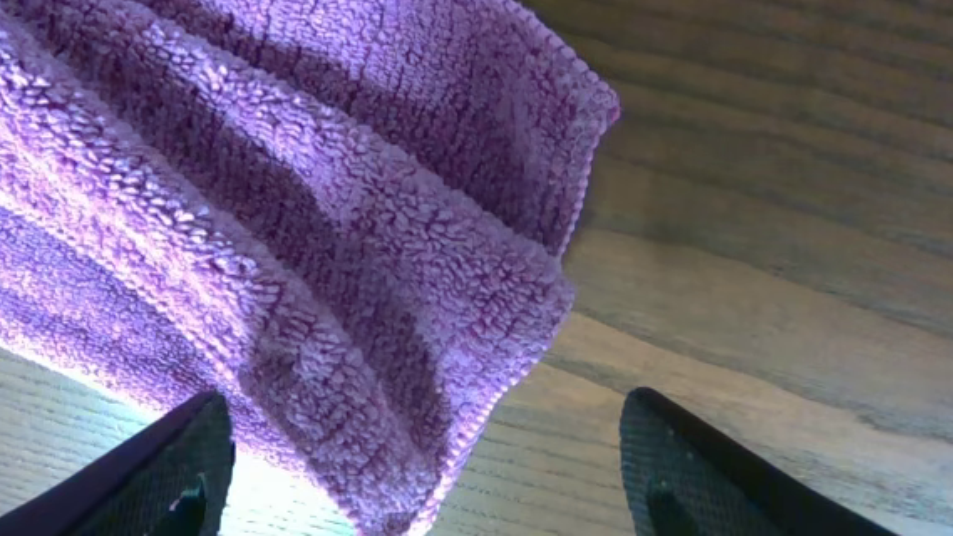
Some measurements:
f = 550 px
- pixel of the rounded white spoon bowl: Rounded white spoon bowl not found
